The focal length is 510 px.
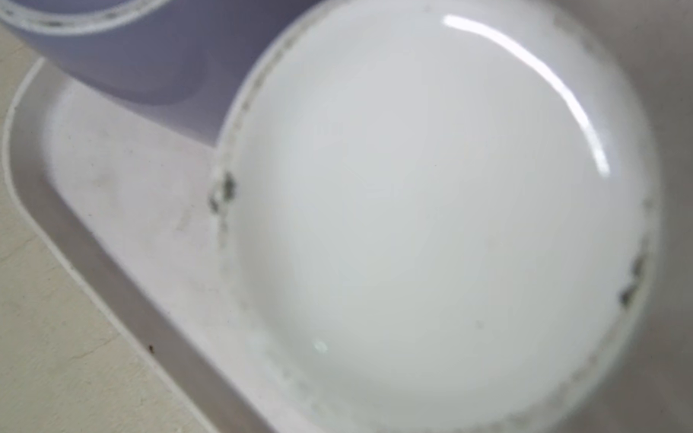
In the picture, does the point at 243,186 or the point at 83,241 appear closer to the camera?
the point at 243,186

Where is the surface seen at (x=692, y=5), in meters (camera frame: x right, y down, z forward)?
(0.105, -0.060, 0.142)

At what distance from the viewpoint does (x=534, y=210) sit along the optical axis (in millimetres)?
61

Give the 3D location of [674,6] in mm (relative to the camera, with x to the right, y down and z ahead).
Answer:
(100, -60, 144)

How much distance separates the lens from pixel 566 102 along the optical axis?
60 millimetres

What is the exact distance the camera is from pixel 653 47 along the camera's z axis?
14.5 cm

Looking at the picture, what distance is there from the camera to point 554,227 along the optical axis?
61mm

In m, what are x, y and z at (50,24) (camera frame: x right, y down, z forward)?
(-0.054, -0.033, 0.101)

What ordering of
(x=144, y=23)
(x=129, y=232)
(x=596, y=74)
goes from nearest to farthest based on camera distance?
(x=596, y=74), (x=144, y=23), (x=129, y=232)

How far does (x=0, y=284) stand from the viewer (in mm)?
213

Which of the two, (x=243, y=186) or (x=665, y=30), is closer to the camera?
(x=243, y=186)

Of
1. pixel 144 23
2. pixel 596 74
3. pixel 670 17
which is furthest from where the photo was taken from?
pixel 670 17

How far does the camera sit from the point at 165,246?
0.190 m

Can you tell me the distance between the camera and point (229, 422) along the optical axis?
172 millimetres

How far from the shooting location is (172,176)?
0.627ft

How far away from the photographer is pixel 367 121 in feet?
0.217

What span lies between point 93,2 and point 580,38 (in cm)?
8.7

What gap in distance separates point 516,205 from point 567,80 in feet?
0.051

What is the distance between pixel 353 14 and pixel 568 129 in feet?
0.099

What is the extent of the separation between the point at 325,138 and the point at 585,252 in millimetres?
35

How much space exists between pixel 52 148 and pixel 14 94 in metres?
0.032

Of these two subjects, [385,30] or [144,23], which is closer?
[385,30]

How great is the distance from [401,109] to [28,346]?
0.196 m
